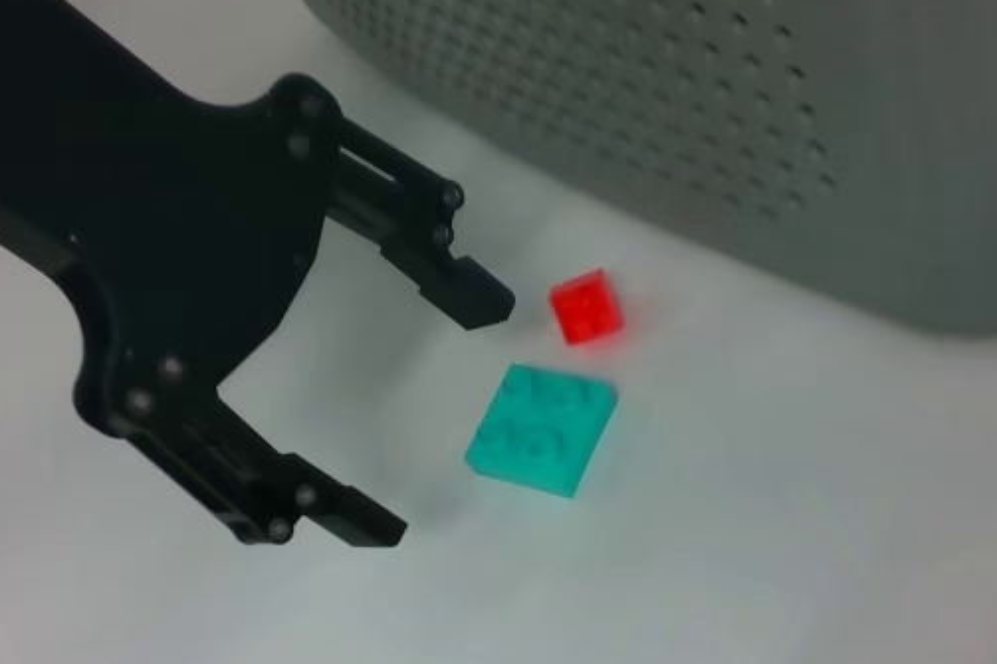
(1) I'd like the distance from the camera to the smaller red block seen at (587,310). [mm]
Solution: About 328 mm.
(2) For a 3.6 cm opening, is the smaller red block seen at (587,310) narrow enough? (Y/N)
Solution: Y
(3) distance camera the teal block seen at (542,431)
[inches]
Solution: Around 12.4 in.
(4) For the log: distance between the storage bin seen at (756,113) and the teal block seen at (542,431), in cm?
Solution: I get 10.1 cm.
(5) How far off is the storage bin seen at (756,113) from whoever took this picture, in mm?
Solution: Approximately 247 mm.
